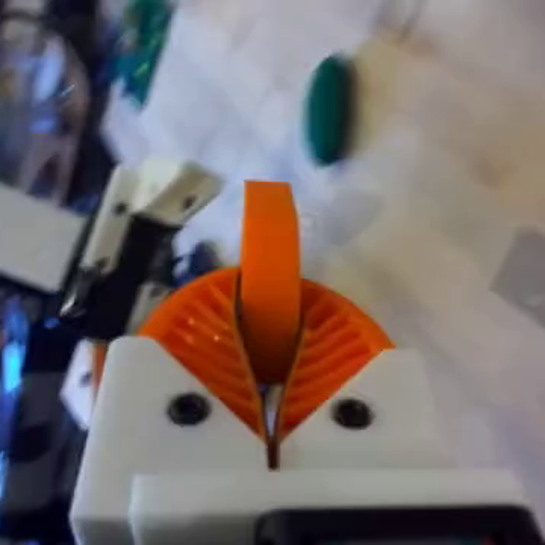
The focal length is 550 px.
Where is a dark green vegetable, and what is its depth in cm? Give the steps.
Pixel: (330, 106)
Edge pixels: (330, 55), (330, 164)
Apparent size = 164 - 55 = 109 px
Real size ≈ 8.8 cm
Distance = focal length * real size / apparent size = 550 * 8.8 / 109 = 44.4 cm
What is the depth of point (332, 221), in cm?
45.6
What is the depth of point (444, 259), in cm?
35.9
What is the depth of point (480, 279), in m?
0.335
